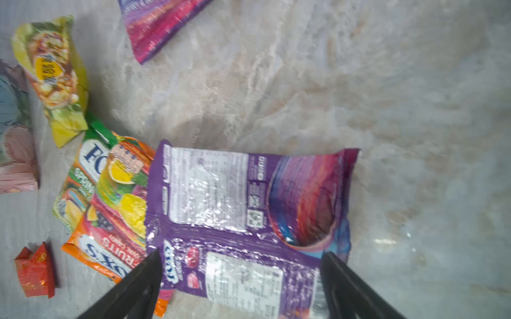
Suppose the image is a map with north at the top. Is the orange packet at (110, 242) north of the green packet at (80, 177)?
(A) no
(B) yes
A
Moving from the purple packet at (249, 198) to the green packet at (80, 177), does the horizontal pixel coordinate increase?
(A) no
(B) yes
A
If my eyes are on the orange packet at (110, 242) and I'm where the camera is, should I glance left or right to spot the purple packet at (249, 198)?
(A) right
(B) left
A
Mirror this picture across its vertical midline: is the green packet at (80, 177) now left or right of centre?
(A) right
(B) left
A
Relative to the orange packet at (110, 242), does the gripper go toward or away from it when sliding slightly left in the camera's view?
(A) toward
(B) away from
A
